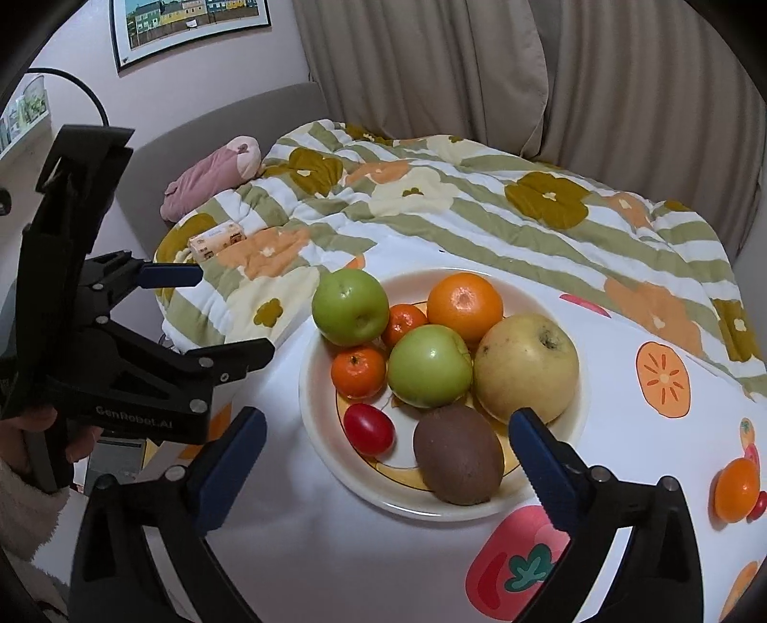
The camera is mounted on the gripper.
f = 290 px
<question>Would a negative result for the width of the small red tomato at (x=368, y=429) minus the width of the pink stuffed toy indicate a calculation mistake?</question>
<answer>no</answer>
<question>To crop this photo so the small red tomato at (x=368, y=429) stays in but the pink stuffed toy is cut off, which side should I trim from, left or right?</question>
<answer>left</answer>
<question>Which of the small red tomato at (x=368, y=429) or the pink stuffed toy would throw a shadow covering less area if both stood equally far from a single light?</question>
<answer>the small red tomato</answer>
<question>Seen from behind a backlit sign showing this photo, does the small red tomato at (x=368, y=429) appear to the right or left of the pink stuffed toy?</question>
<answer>left</answer>
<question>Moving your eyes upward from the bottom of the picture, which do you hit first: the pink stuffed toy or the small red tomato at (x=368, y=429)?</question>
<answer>the small red tomato</answer>
